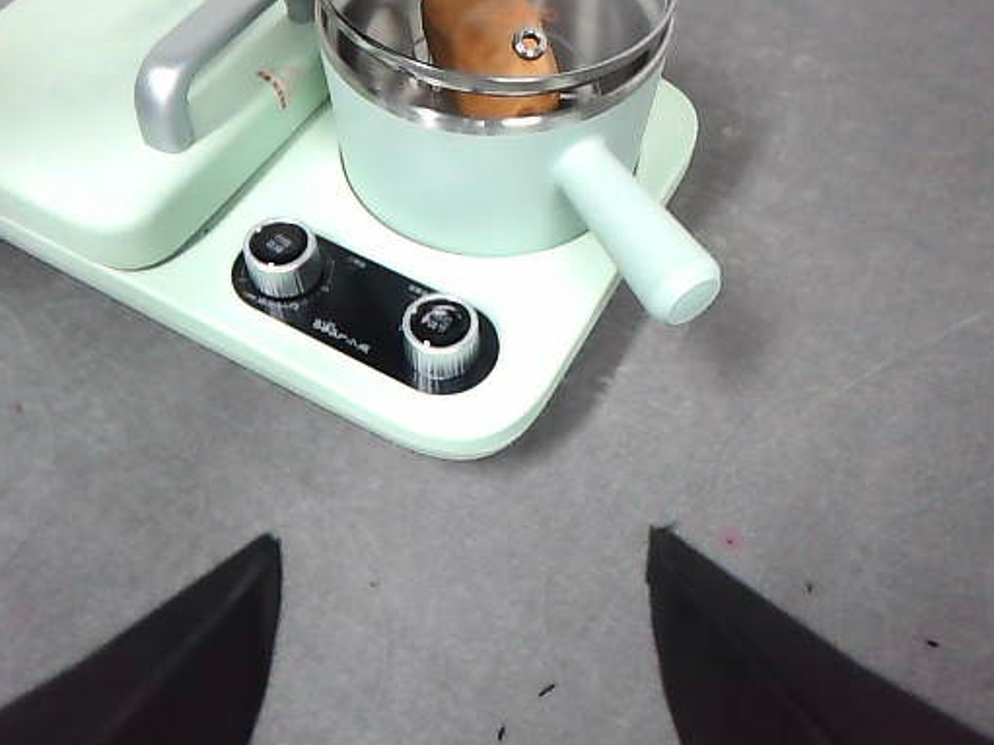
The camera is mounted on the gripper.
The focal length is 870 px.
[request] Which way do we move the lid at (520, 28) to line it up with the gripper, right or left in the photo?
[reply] Left
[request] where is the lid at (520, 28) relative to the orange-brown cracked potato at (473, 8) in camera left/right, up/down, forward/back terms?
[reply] Right by 20 mm; down by 10 mm; back by 6 mm
